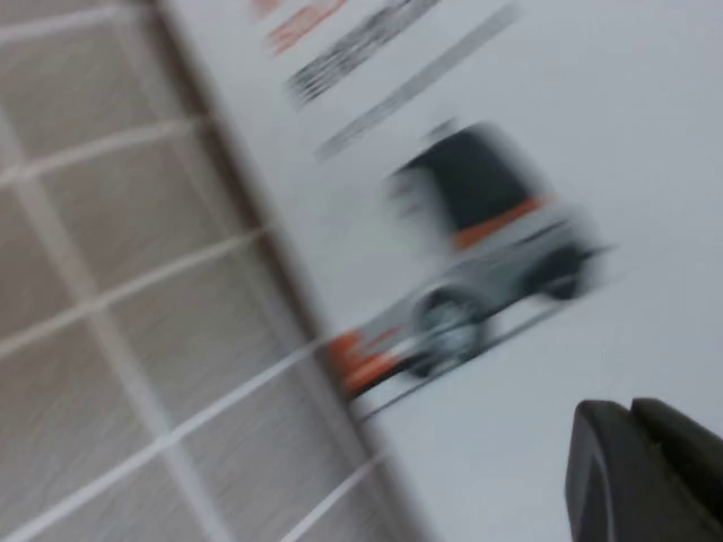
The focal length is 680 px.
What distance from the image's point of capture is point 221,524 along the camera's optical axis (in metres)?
0.190

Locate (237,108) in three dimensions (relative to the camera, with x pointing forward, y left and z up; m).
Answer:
(0.237, 0.041, 0.059)

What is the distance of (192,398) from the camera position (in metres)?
0.198

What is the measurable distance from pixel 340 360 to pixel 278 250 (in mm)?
42

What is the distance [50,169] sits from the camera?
0.648ft

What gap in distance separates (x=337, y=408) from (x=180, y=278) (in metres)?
0.065

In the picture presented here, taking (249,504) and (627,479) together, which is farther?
(249,504)

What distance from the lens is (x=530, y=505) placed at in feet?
0.811

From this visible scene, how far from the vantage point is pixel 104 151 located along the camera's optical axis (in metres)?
0.208

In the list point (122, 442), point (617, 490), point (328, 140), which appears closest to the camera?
point (617, 490)

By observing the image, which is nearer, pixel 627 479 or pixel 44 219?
pixel 627 479

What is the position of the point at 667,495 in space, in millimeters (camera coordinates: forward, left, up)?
(81, -37, -25)

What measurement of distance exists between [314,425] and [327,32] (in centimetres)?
15.7

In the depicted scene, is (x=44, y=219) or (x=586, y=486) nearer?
(x=586, y=486)

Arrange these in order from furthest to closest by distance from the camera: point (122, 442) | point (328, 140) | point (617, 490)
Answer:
1. point (328, 140)
2. point (122, 442)
3. point (617, 490)

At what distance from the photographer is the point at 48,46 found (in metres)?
0.209

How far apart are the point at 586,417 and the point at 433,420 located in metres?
0.136

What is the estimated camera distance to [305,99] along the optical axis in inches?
10.06

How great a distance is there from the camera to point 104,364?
0.188 meters

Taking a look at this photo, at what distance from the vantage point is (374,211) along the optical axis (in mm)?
254

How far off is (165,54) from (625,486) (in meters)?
0.203

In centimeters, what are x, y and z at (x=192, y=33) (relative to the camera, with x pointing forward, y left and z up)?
(23.7, 5.7, 8.5)
